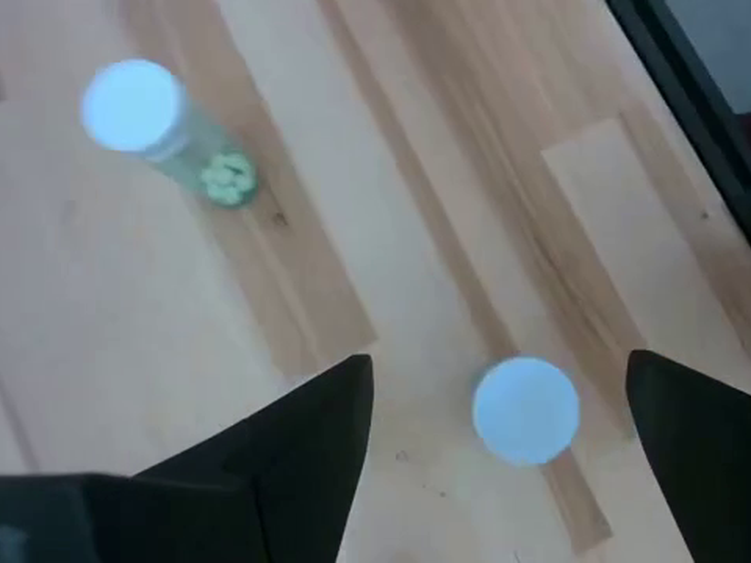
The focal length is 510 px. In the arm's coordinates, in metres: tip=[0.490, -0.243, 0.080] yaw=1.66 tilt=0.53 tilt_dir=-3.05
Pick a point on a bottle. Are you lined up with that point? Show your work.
Bottle: at (144, 122)
Spot straight below the gripper: (492, 375)
Gap right in the image ≈ -0.092 m
Gap up in the image ≈ 0.067 m
Image right, in the arm's axes = (cos(yaw), sin(yaw)) = (cos(1.66), sin(1.66)) = (-0.089, 0.996)
Image up, in the arm's axes = (-sin(yaw), cos(yaw)) = (-0.996, -0.089)
Move = gap right * image right + gap up * image up = -0.092 * (-0.089, 0.996) + 0.067 * (-0.996, -0.089) = (-0.059, -0.098) m
Target = tip + move = (0.490, -0.243) + (-0.059, -0.098) = (0.431, -0.341) m
Distance to move = sqrt((-0.059)^2 + (-0.098)^2) = 0.114 m
Lined up (within 0.02 m)? 0.114 >= 0.02, so no
